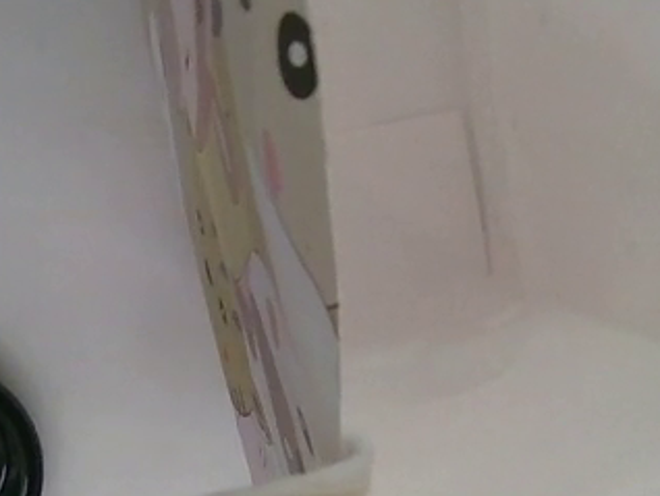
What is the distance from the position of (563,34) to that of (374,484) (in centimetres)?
20.6

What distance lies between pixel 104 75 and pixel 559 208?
0.637 ft

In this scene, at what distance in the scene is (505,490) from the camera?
35.0 centimetres

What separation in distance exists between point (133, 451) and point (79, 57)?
0.512ft

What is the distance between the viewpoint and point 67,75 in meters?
0.320

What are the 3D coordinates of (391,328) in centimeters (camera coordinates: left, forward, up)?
(-2.5, 33.9, -3.4)

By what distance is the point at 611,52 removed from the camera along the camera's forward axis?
35.5cm

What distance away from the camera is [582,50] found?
0.353 meters

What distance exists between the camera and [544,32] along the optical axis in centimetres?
35.1

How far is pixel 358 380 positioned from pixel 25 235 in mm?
144

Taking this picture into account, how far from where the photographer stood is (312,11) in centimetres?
33.6

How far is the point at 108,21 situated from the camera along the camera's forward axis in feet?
1.060

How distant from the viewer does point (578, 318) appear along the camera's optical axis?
1.162 ft

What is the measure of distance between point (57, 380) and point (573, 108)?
241 millimetres

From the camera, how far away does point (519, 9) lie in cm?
34.9

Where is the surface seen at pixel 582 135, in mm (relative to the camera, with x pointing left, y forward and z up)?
(-108, 354, 47)

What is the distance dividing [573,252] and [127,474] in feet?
0.688

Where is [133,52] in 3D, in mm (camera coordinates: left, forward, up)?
(76, 324, 75)
